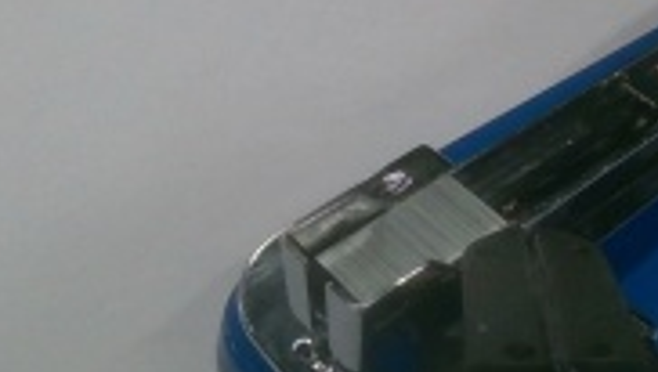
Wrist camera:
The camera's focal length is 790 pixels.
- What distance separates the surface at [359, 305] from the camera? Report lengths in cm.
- The surface at [359, 305] sits about 9.3 centimeters away.
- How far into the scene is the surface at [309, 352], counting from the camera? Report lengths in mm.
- Maybe 110 millimeters.
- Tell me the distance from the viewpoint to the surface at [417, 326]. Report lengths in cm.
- About 8.5 centimeters.
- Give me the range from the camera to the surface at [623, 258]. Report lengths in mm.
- I'd say 121 millimeters.
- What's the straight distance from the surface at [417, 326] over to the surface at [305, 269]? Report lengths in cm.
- I get 1.7 centimeters.
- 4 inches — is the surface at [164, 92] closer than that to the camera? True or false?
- false
